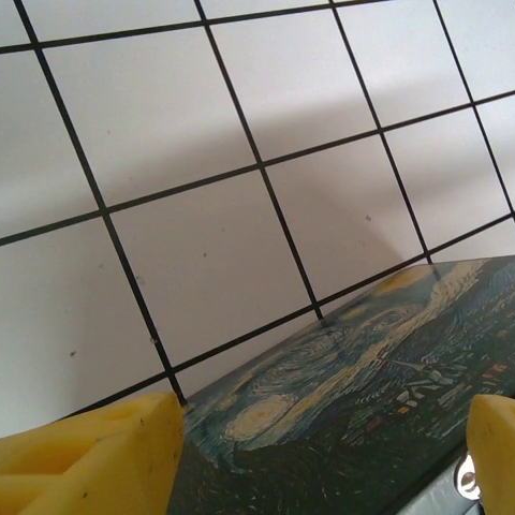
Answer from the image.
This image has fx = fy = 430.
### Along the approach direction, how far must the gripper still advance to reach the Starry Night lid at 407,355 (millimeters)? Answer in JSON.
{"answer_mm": 64}

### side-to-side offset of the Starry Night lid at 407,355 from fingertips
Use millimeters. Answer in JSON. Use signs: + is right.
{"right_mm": 33}

